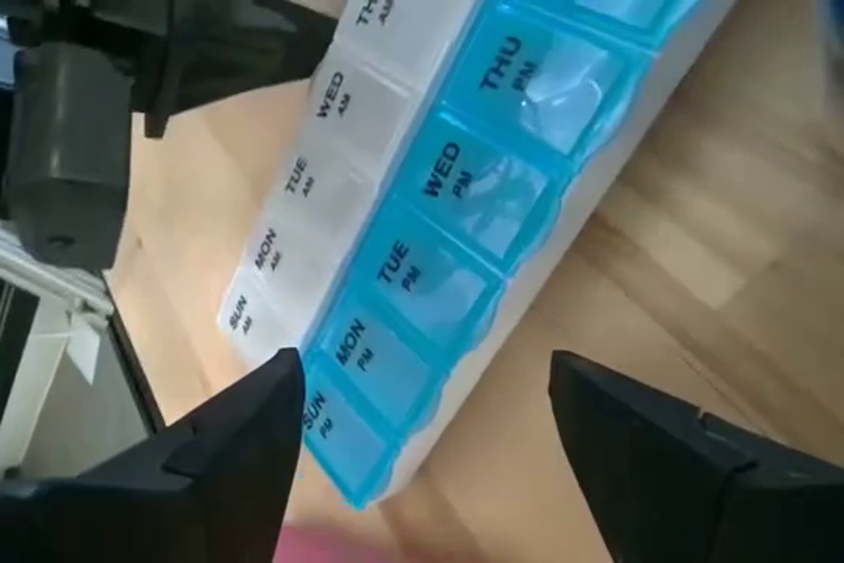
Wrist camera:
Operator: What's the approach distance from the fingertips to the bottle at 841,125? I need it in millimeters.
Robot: 12 millimeters.
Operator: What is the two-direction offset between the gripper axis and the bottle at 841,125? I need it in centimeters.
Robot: Right by 8.2 centimeters and up by 5.0 centimeters.
